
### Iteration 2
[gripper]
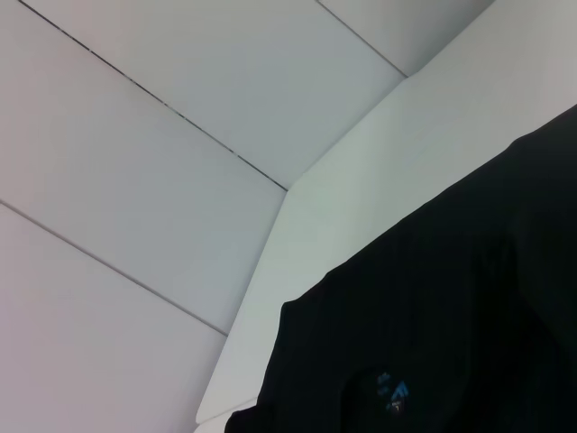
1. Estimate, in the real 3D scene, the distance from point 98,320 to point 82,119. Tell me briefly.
The distance is about 385 mm.
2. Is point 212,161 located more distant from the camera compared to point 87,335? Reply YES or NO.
YES
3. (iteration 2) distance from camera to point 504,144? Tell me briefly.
Roughly 573 mm.
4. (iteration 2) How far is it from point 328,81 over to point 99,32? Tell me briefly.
It comes to 447 mm.

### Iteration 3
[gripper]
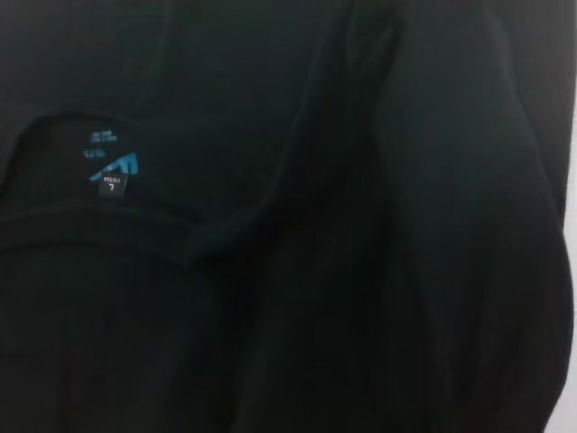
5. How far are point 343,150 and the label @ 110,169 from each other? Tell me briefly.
About 132 mm, straight-line.
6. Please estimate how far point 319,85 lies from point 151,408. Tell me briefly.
The distance is about 181 mm.
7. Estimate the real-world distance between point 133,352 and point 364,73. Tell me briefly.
It's about 182 mm.
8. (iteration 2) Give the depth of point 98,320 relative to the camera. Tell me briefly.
Close to 903 mm.
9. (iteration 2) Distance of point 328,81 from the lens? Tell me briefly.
Somewhere near 1041 mm.
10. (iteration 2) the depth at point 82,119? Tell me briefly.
It's 1034 mm away.
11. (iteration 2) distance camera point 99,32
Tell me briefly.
The depth is 1053 mm.
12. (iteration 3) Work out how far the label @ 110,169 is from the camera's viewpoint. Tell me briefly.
The depth is 308 mm.
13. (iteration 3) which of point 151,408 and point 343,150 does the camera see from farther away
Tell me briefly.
Point 343,150 lies farther out.
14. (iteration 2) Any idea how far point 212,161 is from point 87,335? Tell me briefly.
My estimate is 447 mm.
